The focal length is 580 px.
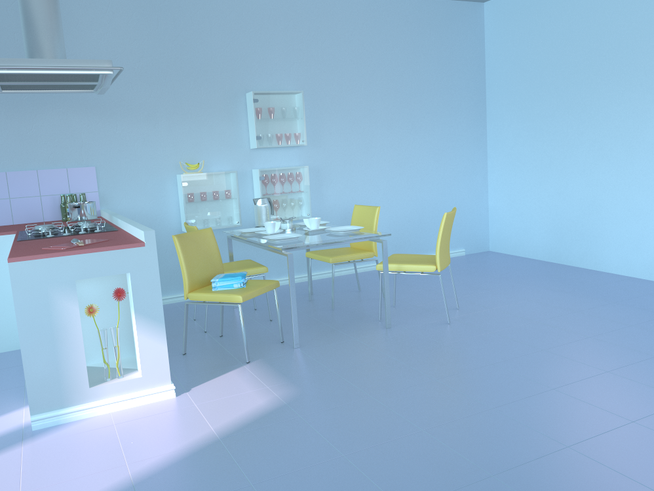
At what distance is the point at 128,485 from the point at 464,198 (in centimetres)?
462

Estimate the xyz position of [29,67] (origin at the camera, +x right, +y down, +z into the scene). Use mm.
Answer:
(-1439, -861, 2809)

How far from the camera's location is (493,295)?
14.0 feet

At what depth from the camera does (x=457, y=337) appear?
3.37 meters

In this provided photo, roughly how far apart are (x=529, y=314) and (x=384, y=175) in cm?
219

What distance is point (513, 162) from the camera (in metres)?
5.65

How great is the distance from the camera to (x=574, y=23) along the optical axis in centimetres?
480

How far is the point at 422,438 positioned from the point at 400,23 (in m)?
4.23

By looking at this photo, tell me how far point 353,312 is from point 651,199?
2396mm

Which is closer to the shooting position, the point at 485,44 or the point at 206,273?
the point at 206,273

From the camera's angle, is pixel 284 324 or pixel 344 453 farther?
pixel 284 324

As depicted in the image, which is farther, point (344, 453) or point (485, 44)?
point (485, 44)

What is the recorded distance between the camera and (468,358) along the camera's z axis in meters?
3.02

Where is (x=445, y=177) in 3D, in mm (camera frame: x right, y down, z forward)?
(1177, -672, 5781)

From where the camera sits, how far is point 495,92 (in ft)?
18.9

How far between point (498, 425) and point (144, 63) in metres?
3.62

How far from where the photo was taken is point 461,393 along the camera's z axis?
259 centimetres

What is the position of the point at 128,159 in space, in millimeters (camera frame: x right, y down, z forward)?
(-1515, -654, 4430)

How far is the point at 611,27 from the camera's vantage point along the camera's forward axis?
4.49 m

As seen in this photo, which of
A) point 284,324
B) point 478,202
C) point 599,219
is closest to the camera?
point 284,324

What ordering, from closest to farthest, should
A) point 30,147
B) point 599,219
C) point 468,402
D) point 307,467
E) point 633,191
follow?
1. point 307,467
2. point 468,402
3. point 30,147
4. point 633,191
5. point 599,219

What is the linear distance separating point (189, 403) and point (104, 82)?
1775mm

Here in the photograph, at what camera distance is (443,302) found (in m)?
4.17
